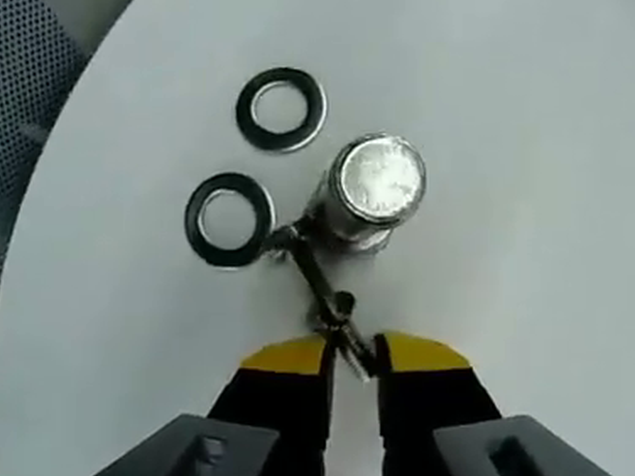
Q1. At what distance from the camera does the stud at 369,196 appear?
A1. Its depth is about 2.6 in.

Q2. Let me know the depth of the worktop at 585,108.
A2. Estimated at 5.3 in.

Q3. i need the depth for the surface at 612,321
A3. Around 5.2 in.

